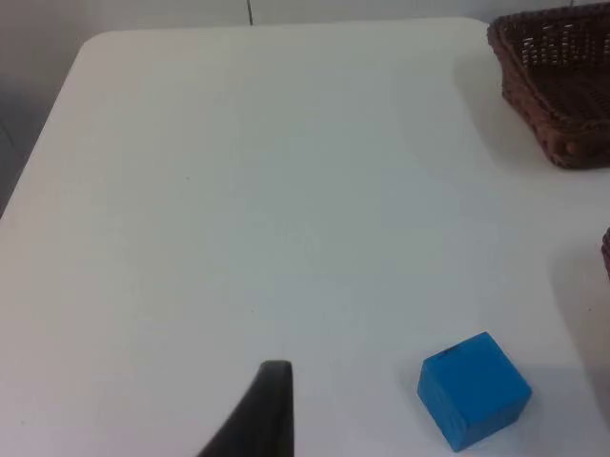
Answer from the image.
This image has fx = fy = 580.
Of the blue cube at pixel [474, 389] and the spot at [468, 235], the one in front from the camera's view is the blue cube at pixel [474, 389].
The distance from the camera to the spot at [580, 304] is 18.1 inches.
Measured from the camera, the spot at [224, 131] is 24.4 inches away.
